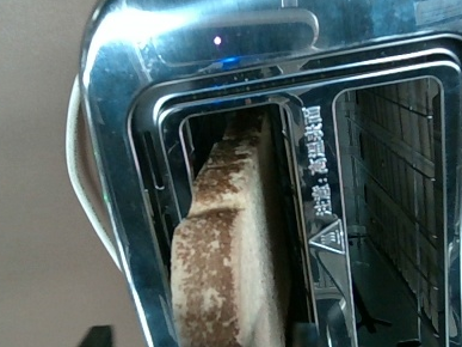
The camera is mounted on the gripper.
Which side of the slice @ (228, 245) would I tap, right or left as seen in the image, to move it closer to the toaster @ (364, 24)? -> Left.
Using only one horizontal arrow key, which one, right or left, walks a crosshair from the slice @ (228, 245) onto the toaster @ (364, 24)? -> Right.
